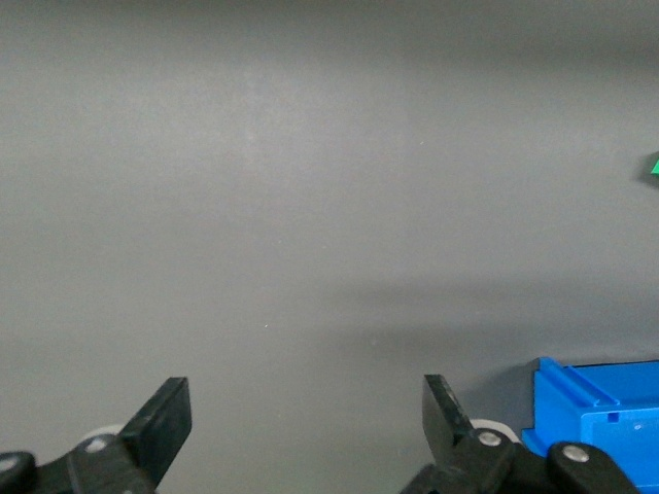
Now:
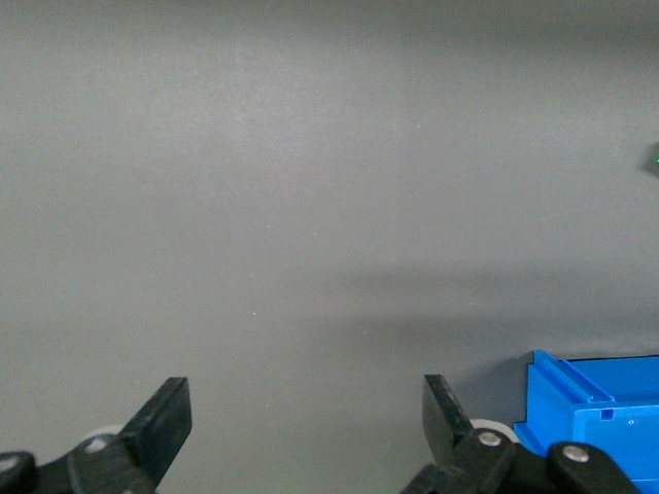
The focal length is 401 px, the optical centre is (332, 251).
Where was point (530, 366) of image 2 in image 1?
[536, 373]
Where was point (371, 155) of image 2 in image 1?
[377, 171]
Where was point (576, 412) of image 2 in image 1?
[582, 415]
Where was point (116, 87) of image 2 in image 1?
[133, 111]
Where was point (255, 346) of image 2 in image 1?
[267, 358]
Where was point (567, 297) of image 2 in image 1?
[570, 305]
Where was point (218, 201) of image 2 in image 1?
[231, 217]
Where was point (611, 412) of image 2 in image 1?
[616, 415]
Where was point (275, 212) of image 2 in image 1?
[285, 227]
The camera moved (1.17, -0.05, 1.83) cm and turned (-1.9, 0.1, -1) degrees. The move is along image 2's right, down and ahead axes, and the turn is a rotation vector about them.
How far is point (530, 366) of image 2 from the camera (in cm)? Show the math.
Same point in image 1: (536, 373)
Lens distortion: small
Corrected for the turn = (536, 373) rotated by (1.9, -0.1, 1) degrees = (531, 362)
Parallax in y = 362 - 366 = -4 px, too small to triangulate
Estimated depth ≈ 56.7 cm
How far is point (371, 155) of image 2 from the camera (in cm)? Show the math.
Same point in image 1: (377, 171)
Lens distortion: small
Corrected for the turn = (377, 171) rotated by (1.9, -0.1, 1) degrees = (378, 158)
Parallax in x = 378 - 371 = 7 px, too small to triangulate
Estimated depth ≈ 52.6 cm
